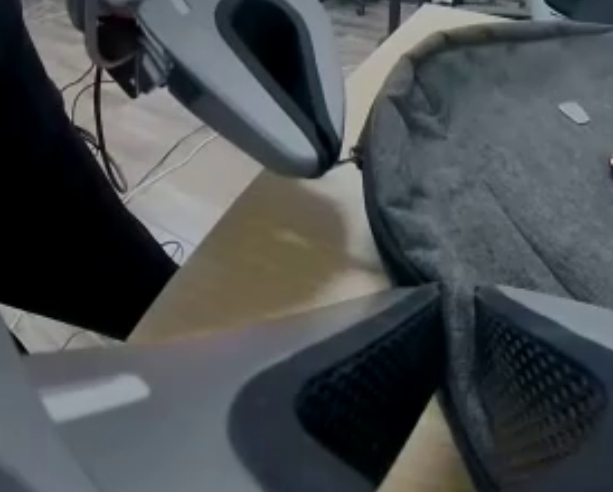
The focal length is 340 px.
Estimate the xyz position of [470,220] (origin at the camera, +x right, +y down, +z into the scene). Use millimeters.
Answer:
(76, -9, 150)

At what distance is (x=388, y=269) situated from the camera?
0.538 feet

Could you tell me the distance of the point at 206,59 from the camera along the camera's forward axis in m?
0.131

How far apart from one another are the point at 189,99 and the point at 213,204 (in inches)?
45.63

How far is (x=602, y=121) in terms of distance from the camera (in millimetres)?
157

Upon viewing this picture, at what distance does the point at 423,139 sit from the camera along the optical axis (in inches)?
7.17

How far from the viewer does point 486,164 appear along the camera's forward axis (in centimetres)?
16.5

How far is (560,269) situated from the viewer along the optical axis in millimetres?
123

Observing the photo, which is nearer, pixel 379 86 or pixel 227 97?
pixel 227 97

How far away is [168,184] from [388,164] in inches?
52.36

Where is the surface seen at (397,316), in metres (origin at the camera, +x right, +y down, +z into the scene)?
(0.025, 0.021, 0.100)

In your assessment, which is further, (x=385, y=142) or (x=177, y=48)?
(x=385, y=142)

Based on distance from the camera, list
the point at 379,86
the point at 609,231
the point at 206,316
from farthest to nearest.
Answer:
the point at 379,86, the point at 206,316, the point at 609,231

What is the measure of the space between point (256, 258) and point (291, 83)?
0.091m

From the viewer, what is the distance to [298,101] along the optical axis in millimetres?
158

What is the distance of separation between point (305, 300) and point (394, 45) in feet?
0.910

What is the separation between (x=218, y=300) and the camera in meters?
0.182

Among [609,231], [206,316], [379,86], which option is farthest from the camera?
[379,86]

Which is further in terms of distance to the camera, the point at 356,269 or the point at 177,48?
the point at 356,269

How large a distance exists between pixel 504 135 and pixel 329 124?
0.366 ft

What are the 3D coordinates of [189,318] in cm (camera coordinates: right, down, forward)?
(-5.6, 3.5, 18.0)

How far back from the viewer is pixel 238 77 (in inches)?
5.32

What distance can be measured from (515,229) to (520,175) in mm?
38
